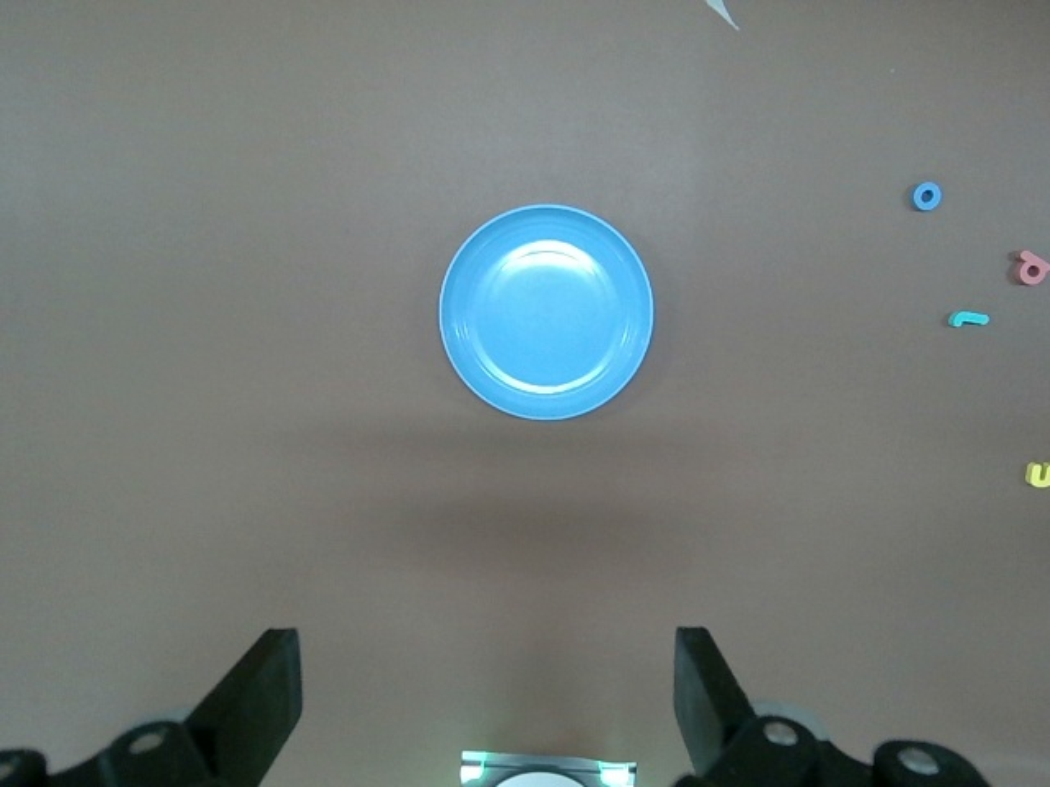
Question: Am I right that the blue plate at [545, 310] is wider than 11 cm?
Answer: Yes.

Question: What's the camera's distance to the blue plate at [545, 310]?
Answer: Close to 23.8 in.

